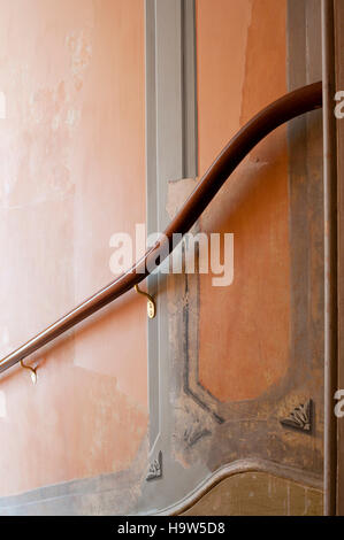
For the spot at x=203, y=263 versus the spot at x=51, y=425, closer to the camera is the spot at x=203, y=263.
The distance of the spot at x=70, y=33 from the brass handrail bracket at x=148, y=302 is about 0.84 meters.
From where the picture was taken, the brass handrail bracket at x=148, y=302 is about 1.54 meters away.
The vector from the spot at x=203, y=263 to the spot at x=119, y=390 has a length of 0.43 meters.
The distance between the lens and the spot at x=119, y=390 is 1.64 meters.
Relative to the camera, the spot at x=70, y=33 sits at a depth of 1.83 meters.
